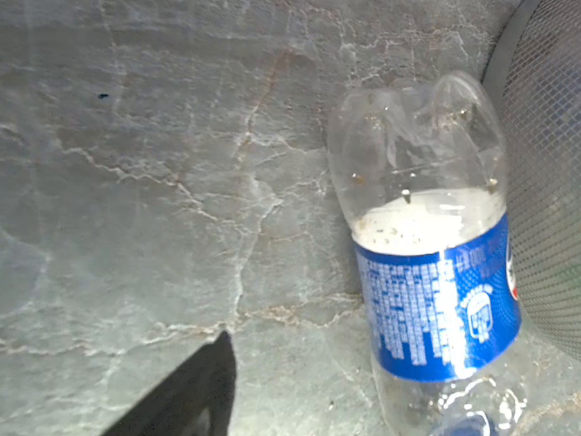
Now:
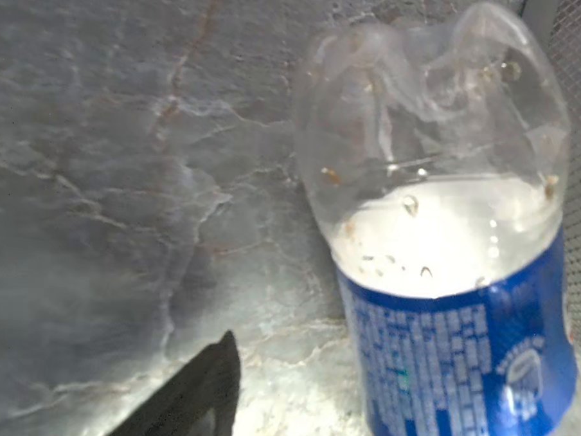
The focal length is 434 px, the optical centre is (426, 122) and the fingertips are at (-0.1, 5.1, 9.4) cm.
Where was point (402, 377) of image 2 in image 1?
[400, 311]
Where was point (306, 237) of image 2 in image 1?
[331, 232]
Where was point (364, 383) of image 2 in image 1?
[375, 324]
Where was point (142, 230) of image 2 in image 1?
[226, 222]
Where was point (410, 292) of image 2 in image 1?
[406, 252]
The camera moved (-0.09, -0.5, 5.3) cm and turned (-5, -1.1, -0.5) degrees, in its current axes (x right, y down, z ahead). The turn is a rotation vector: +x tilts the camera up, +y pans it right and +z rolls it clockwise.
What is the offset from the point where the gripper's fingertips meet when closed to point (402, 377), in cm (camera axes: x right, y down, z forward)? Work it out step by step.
Match in image 1: (400, 311)
Lens distortion: small
With the camera's turn undone = (400, 311) rotated by (5, 1.1, 0.5) degrees = (408, 267)
Disparity in y = 267 − 377 = -110 px
Pixels from centre = 267 − 122 = 145 px
Depth = (focal length × move down − pixels from centre × move ahead) ÷ disparity = (434 × (-0.5) − 145 × 5.3) ÷ (-110) = (-217 − 768.5) ÷ (-110) = -985.5 ÷ (-110) = 9.0 cm
Right of the camera ≈ -0.5 cm
Down from the camera ≈ 4.9 cm
From the fingertips = (right, down, depth) − fingertips = (-0.5, 4.9, 9.0) − (-0.1, 5.1, 9.4) = (-0.4, -0.2, -0.4) cm
Between the fingers? yes
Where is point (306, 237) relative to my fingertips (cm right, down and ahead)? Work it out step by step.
Match in image 1: (331, 232)
Lens distortion: small
With the camera's turn undone = (331, 232) rotated by (5, 1.1, 0.5) degrees = (341, 191)
Disparity in y = 191 − 237 = -46 px
Pixels from centre = 191 − 122 = 69 px
Depth = (focal length × move down − pixels from centre × move ahead) ÷ disparity = (434 × (-0.5) − 69 × 5.3) ÷ (-46) = (-217 − 365.7) ÷ (-46) = -582.7 ÷ (-46) = 12.7 cm
Right of the camera ≈ -3.5 cm
Down from the camera ≈ 3.2 cm
From the fingertips = (right, down, depth) − fingertips = (-3.5, 3.2, 12.7) − (-0.1, 5.1, 9.4) = (-3.4, -1.9, 3.3) cm
Between the fingers? no
